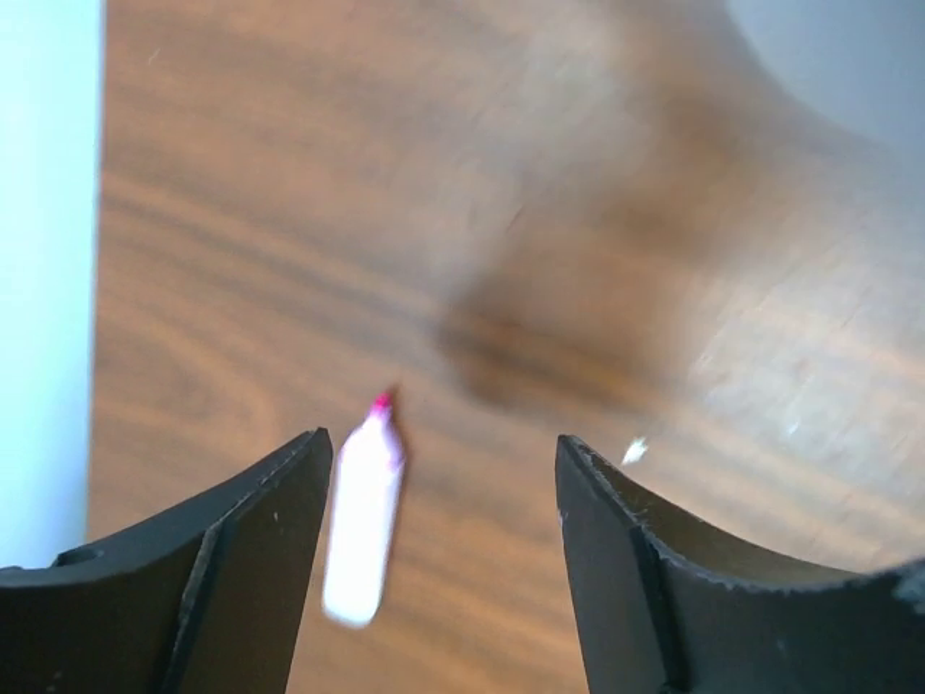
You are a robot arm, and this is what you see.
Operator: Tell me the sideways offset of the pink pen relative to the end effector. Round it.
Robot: Looks like 3 cm to the left.
